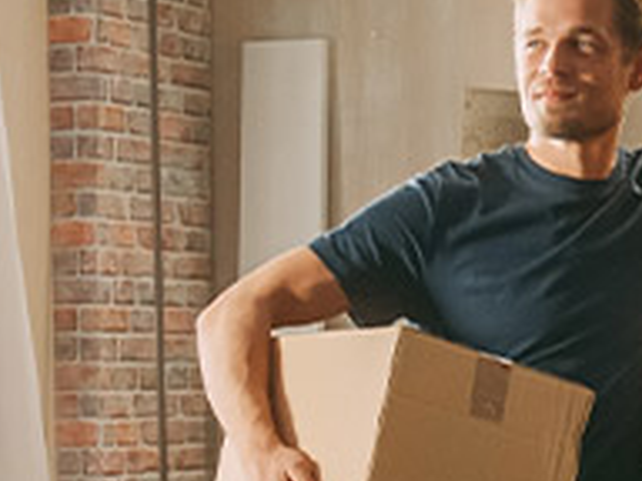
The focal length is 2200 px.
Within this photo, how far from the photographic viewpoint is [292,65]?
6.01 m

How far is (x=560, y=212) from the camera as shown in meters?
2.69

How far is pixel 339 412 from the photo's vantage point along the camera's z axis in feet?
8.30

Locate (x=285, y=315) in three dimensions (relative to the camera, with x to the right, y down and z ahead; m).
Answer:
(-0.04, 0.09, 2.73)

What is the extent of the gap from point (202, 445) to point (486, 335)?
334cm

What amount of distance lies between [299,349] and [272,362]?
0.20 ft

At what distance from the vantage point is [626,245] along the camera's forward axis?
8.80 feet

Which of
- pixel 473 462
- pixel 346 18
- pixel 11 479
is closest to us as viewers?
pixel 473 462

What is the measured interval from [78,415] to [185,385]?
360 mm

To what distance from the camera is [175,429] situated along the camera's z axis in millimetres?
5826

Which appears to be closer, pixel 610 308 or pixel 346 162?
pixel 610 308

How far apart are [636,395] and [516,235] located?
0.25 m

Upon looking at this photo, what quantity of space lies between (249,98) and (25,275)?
89 cm

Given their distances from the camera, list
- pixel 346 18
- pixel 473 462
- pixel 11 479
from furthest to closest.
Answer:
pixel 346 18 → pixel 11 479 → pixel 473 462

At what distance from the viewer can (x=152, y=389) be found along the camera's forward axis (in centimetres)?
571

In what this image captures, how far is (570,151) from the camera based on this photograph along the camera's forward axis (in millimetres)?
2708

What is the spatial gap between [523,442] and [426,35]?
348cm

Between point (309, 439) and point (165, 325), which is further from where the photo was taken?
point (165, 325)

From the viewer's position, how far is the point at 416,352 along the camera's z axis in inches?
97.5

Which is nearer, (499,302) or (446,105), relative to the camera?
(499,302)

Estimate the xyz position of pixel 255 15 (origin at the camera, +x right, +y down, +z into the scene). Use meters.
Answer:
(-0.18, -0.62, 6.11)

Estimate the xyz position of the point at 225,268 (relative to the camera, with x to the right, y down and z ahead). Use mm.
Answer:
(-261, 78, 6059)

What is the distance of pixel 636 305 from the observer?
2.65m
